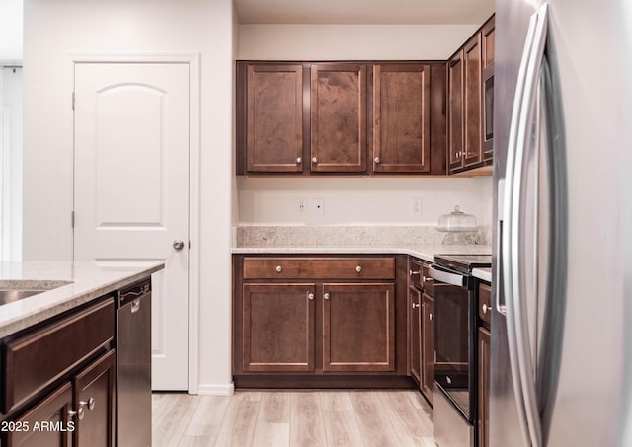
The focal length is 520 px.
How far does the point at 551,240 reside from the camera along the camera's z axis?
0.92 m

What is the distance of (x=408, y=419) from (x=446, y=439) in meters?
0.52

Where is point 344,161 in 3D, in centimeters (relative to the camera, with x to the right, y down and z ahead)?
(19, -43, 355)

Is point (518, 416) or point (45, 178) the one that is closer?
point (518, 416)

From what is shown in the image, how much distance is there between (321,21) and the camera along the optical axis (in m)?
3.82

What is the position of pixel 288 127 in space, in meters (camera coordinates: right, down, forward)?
(-0.18, -0.65, 3.51)

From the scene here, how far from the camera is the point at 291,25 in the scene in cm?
388

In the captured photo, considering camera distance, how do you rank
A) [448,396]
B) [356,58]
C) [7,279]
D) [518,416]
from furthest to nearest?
[356,58] → [448,396] → [7,279] → [518,416]

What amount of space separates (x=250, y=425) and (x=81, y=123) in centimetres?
216

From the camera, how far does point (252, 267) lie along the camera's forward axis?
10.8 feet

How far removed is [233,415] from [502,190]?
223cm

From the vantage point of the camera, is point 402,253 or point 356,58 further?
point 356,58

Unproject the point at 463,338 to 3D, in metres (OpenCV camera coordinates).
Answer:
(0.61, 0.47, 2.12)

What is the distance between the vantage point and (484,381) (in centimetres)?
193

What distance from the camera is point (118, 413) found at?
1696 mm

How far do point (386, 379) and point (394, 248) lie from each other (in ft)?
2.85

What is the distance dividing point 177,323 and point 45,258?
950mm

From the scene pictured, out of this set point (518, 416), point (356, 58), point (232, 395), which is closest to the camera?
point (518, 416)

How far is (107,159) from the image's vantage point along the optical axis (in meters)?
3.33

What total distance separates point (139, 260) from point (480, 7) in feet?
9.43

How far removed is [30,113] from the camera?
10.9 feet

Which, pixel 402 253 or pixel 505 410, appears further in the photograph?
pixel 402 253

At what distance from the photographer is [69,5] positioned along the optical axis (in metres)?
3.32
